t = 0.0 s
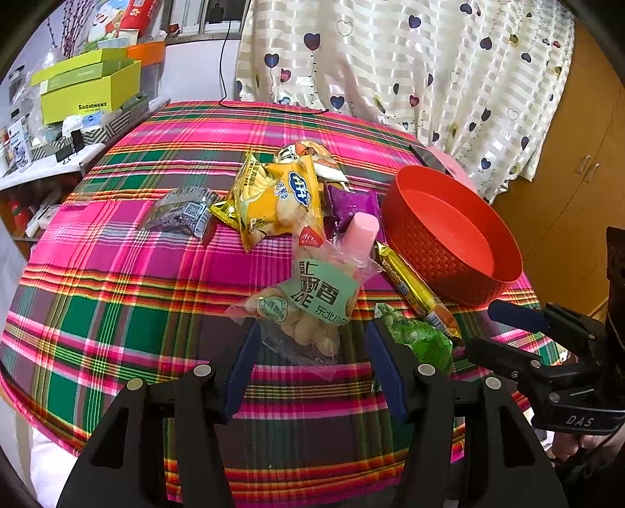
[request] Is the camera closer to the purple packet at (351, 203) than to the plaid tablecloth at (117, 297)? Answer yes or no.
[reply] No.
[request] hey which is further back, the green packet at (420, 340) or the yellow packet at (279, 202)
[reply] The yellow packet.
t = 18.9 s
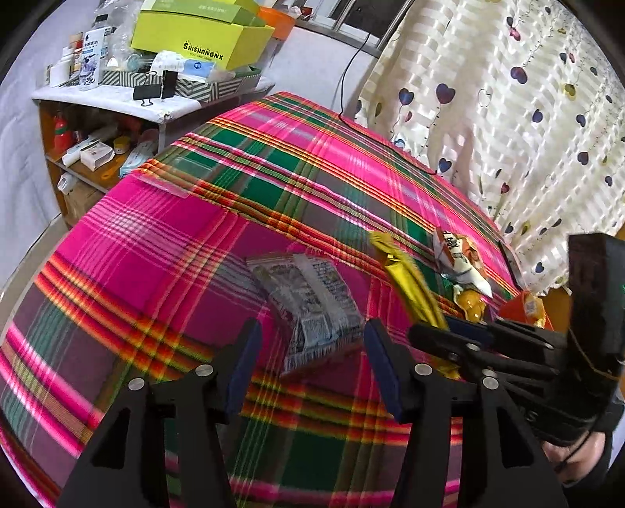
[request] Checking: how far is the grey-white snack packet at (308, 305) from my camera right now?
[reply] 15.0 cm.
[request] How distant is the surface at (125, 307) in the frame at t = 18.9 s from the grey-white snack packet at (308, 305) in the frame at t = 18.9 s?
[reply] 11.6 cm.
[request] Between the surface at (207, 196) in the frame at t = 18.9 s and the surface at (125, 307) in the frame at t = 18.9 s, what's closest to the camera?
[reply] The surface at (125, 307) in the frame at t = 18.9 s.
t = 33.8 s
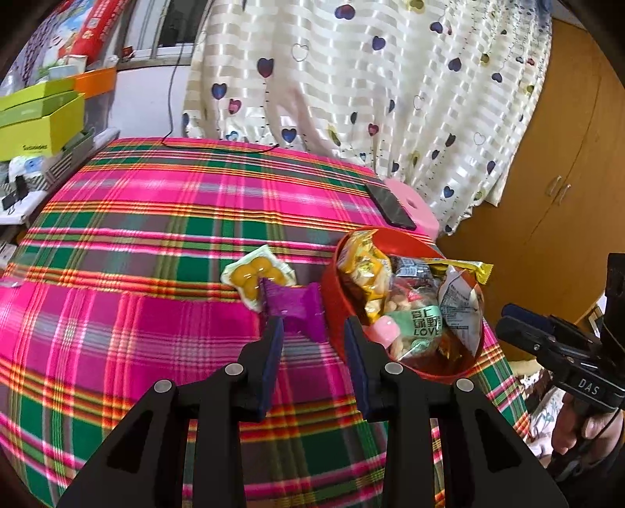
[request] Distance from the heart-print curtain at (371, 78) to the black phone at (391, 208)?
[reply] 43.1 cm.
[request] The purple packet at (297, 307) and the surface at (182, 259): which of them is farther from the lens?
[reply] The surface at (182, 259).
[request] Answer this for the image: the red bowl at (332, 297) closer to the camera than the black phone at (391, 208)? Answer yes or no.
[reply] Yes.
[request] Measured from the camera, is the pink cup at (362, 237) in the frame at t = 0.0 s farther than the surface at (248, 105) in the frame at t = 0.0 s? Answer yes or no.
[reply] No.
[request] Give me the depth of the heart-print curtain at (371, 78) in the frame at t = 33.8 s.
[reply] 54.5 cm.
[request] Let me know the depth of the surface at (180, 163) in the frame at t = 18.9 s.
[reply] 19.5 cm.
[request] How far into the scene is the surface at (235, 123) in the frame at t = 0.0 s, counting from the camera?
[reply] 41.1 cm.
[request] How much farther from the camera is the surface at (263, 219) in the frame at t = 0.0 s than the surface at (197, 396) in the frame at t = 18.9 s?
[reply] 13.7 cm.
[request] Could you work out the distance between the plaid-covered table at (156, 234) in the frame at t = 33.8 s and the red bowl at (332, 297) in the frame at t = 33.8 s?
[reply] 22.7 cm.
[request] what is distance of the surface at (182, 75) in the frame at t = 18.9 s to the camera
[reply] 26.6 cm.
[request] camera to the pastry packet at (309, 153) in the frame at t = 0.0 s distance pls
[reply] 26.9 cm.
